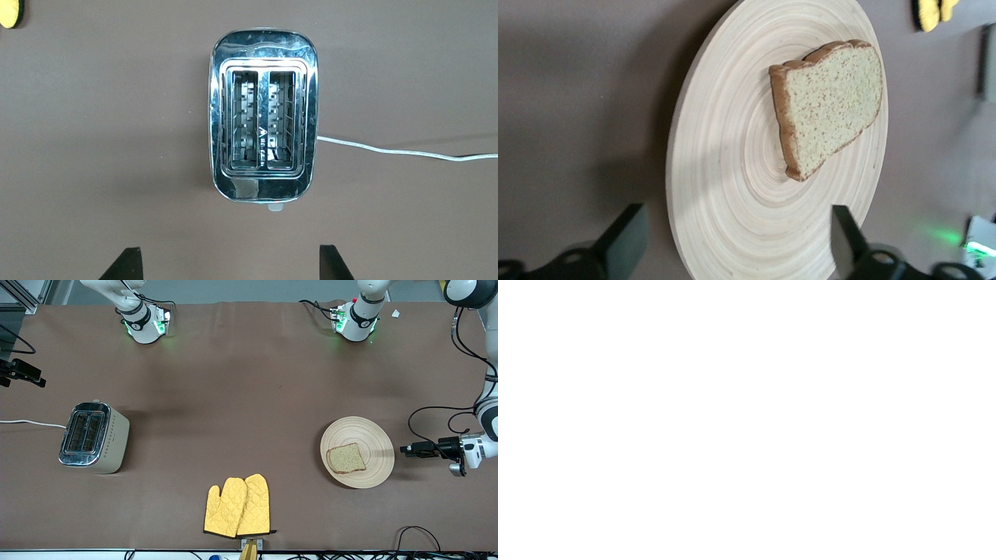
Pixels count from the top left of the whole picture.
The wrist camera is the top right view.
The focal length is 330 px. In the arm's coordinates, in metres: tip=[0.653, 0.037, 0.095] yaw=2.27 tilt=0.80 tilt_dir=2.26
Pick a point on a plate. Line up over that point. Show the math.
Plate: at (731, 149)
Where the gripper would land: (672, 195)
Offset right in the image ≈ 0.068 m
Offset up in the image ≈ 0.013 m
Image right, in the arm's axes = (cos(yaw), sin(yaw)) = (cos(2.27), sin(2.27)) = (-0.644, 0.765)
Image up, in the arm's axes = (-sin(yaw), cos(yaw)) = (-0.765, -0.644)
Move = offset right × image right + offset up × image up = 0.068 × (-0.644, 0.765) + 0.013 × (-0.765, -0.644) = (-0.054, 0.044) m
New position = tip + move = (0.653, 0.037) + (-0.054, 0.044) = (0.599, 0.081) m
Length of the move = √((-0.054)² + 0.044²) = 0.070 m
Already lined up (within 0.02 m)? 0.070 ≥ 0.02, so no
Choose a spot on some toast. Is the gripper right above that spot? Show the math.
Toast: at (829, 106)
Where the gripper would land: (672, 195)
Offset right in the image ≈ 0.180 m
Offset up in the image ≈ 0.039 m
Image right, in the arm's axes = (cos(yaw), sin(yaw)) = (cos(2.27), sin(2.27)) = (-0.644, 0.765)
Image up, in the arm's axes = (-sin(yaw), cos(yaw)) = (-0.765, -0.644)
Move = offset right × image right + offset up × image up = 0.180 × (-0.644, 0.765) + 0.039 × (-0.765, -0.644) = (-0.146, 0.113) m
New position = tip + move = (0.653, 0.037) + (-0.146, 0.113) = (0.507, 0.150) m
Length of the move = √((-0.146)² + 0.113²) = 0.185 m
Lined up (within 0.02 m)? 0.185 ≥ 0.02, so no
